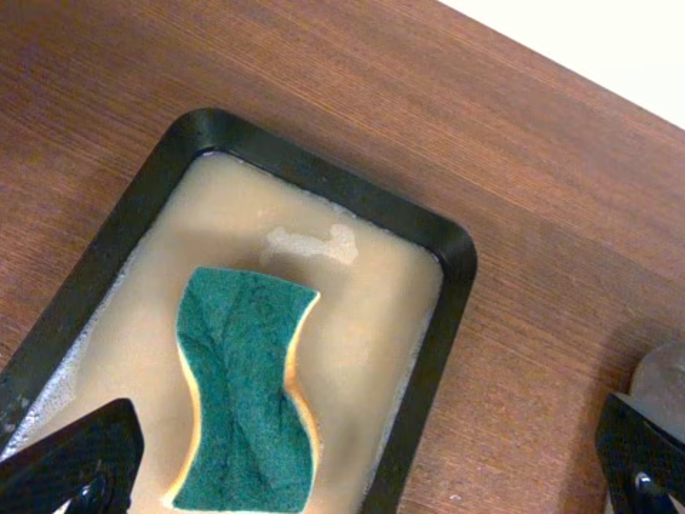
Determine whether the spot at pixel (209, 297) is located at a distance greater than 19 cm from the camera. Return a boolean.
True
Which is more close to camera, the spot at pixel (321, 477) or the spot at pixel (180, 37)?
The spot at pixel (321, 477)
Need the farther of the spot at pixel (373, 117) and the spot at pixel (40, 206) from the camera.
The spot at pixel (373, 117)
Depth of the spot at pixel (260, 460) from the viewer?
Approx. 22.1 cm
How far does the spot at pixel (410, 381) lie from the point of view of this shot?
Approx. 27.1 cm
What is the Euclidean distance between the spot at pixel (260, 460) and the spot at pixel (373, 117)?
Approx. 23.7 cm
